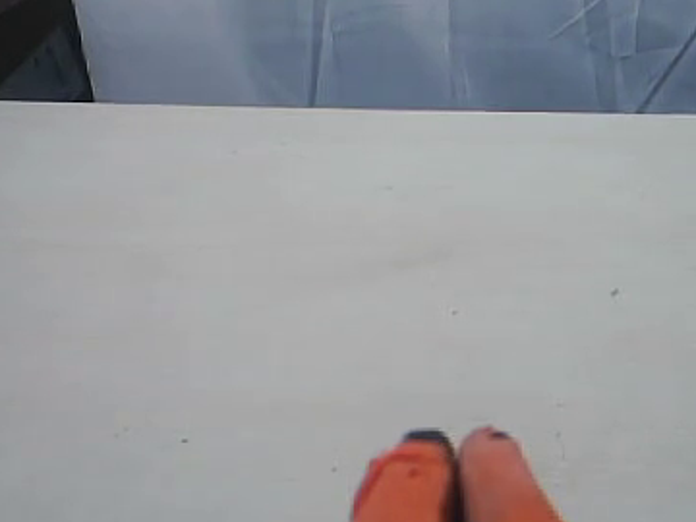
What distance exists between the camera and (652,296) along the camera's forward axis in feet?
1.576

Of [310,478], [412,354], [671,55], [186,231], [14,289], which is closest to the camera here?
[310,478]

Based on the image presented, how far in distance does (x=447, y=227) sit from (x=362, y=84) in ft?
1.036

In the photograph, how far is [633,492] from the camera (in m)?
0.367

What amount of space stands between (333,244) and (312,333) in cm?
8.5

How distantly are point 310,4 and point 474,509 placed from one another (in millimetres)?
745

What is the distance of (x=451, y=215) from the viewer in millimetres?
563

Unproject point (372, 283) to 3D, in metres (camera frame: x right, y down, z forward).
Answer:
(0.013, 0.012, 0.504)

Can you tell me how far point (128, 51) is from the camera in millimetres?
836

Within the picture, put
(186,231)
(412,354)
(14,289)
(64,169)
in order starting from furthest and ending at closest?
(64,169)
(186,231)
(14,289)
(412,354)

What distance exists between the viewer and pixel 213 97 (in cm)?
84.9

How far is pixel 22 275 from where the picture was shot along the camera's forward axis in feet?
1.729

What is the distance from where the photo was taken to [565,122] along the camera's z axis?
67.1cm

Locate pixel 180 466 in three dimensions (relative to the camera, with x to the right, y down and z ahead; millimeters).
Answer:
(-67, 83, 396)

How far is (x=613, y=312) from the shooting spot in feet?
1.544

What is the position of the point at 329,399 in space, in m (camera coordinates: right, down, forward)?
(-0.008, 0.061, 0.426)

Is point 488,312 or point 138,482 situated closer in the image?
point 138,482

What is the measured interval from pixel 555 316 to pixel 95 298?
0.234 m

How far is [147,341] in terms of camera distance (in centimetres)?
47.1

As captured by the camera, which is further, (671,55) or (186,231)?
(671,55)

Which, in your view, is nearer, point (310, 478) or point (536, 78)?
point (310, 478)

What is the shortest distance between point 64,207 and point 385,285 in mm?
212

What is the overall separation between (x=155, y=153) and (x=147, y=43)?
0.712 feet
